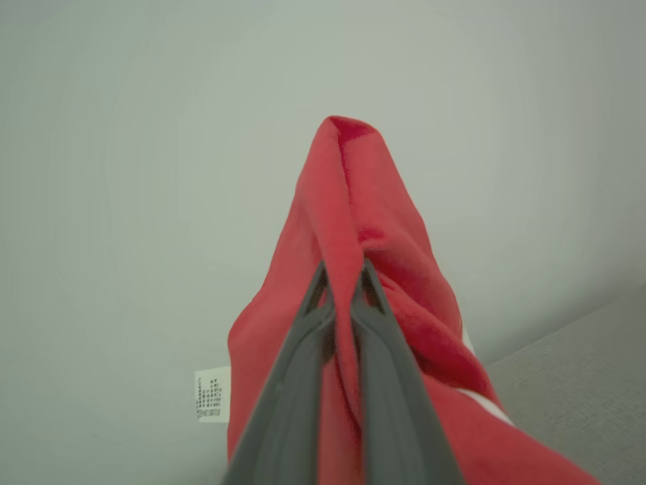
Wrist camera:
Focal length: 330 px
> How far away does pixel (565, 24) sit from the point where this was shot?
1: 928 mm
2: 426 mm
2
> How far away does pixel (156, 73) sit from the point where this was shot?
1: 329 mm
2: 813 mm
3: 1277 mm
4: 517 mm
1
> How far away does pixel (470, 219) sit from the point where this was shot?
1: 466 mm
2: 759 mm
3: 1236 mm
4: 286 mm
1
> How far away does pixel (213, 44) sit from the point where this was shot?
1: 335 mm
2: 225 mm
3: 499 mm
1
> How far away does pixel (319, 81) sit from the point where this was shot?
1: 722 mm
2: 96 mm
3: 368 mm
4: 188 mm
3
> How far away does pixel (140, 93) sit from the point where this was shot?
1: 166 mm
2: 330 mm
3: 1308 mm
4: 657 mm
2
